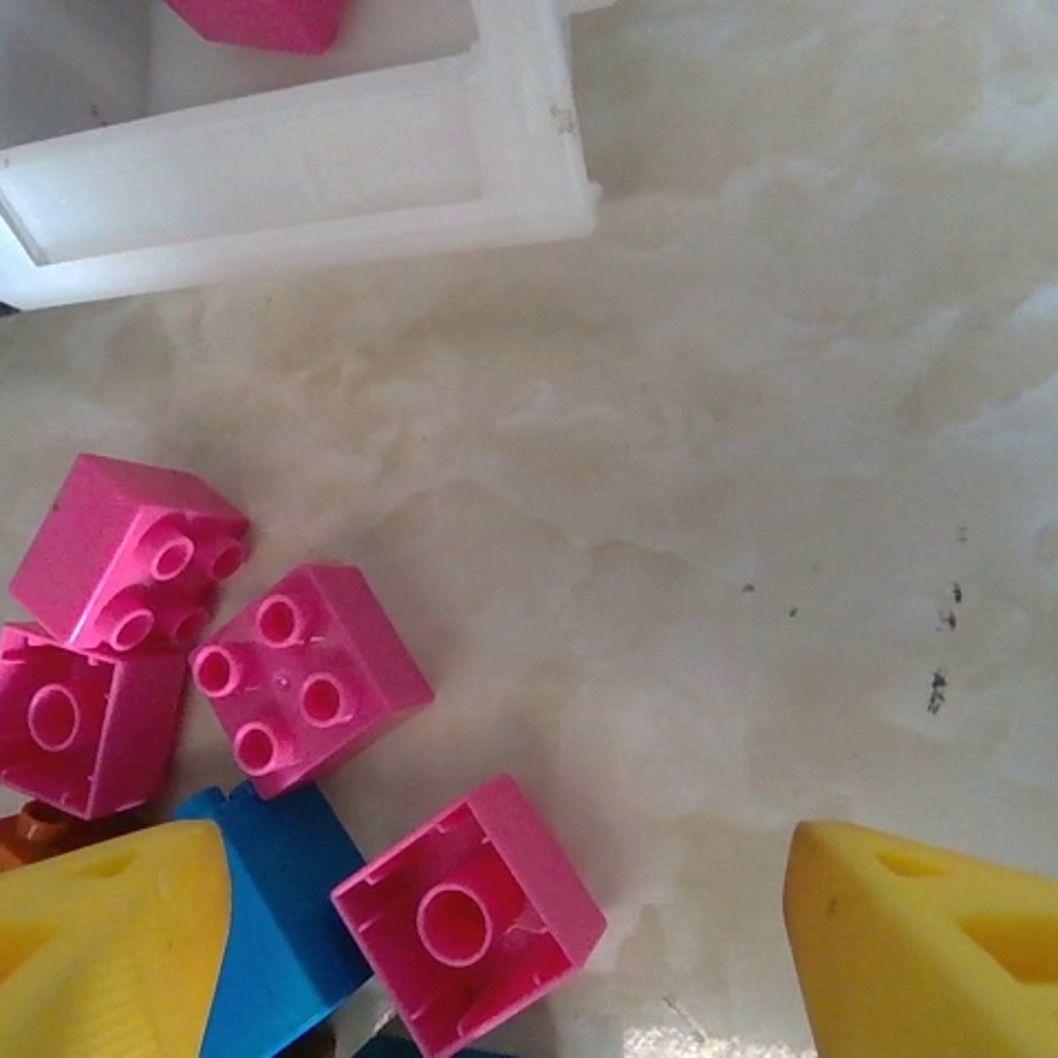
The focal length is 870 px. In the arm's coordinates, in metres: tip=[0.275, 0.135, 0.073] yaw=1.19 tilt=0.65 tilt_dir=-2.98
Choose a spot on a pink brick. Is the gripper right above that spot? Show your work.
Pink brick: at (474, 915)
Going straight down, the gripper lands at: (637, 770)
Offset right in the picture ~ -0.022 m
Offset up in the picture ~ -0.022 m
Picture right, in the arm's axes = (cos(yaw), sin(yaw)) = (cos(1.19), sin(1.19)) = (0.372, 0.928)
Picture up, in the arm's axes = (-sin(yaw), cos(yaw)) = (-0.928, 0.372)
Move = offset right * picture right + offset up * picture up = -0.022 * (0.372, 0.928) + (-0.022) * (-0.928, 0.372) = (0.012, -0.029) m
Target = tip + move = (0.275, 0.135) + (0.012, -0.029) = (0.287, 0.106) m
Distance to move = sqrt(0.012**2 + (-0.029)**2) = 0.031 m
Lined up (within 0.02 m)? 0.031 >= 0.02, so no
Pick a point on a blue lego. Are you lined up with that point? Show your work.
Blue lego: at (294, 964)
Going straight down, the gripper lands at: (637, 770)
Offset right in the picture ~ -0.049 m
Offset up in the picture ~ -0.029 m
Picture right, in the arm's axes = (cos(yaw), sin(yaw)) = (cos(1.19), sin(1.19)) = (0.372, 0.928)
Picture up, in the arm's axes = (-sin(yaw), cos(yaw)) = (-0.928, 0.372)
Move = offset right * picture right + offset up * picture up = -0.049 * (0.372, 0.928) + (-0.029) * (-0.928, 0.372) = (0.009, -0.056) m
Target = tip + move = (0.275, 0.135) + (0.009, -0.056) = (0.284, 0.079) m
Distance to move = sqrt(0.009**2 + (-0.056)**2) = 0.057 m
Lined up (within 0.02 m)? 0.057 >= 0.02, so no
